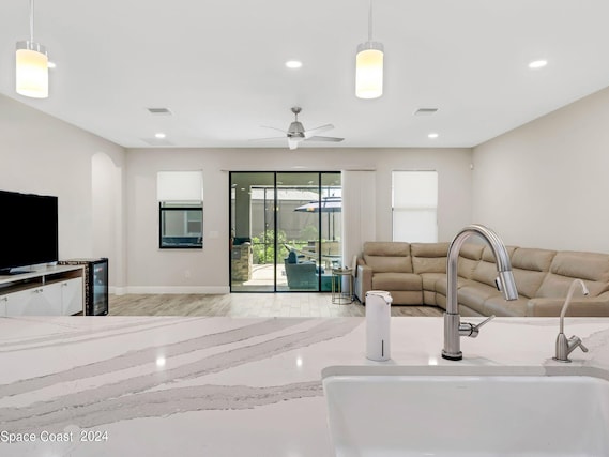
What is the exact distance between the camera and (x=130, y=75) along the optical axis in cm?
348

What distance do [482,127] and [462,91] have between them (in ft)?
5.65

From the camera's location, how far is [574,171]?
4.31 metres

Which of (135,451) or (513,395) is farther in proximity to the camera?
(513,395)

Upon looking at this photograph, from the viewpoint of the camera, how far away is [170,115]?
473 centimetres

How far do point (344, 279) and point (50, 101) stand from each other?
4716 millimetres

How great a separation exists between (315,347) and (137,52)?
9.56ft

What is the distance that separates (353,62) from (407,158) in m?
3.88

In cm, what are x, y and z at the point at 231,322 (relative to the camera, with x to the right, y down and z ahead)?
(-28, 36, 145)

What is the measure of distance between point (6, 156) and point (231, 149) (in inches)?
134

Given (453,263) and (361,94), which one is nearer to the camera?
(453,263)

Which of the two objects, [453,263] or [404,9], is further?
[404,9]

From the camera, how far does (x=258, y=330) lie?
4.39ft

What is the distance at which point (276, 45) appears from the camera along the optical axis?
115 inches

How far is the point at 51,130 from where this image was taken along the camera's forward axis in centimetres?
478

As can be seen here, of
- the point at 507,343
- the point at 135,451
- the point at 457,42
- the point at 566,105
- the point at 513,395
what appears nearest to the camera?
the point at 135,451

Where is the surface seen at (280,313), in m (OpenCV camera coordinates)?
(-0.34, 1.21, 5.45)

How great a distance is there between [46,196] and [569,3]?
5.21m

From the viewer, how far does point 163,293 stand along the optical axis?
22.2 feet

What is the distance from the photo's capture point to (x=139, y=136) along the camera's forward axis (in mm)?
5846

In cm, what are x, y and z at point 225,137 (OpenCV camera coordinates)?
(-124, -142, 595)

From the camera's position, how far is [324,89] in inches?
152

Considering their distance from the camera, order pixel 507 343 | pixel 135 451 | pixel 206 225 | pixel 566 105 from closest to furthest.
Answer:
1. pixel 135 451
2. pixel 507 343
3. pixel 566 105
4. pixel 206 225
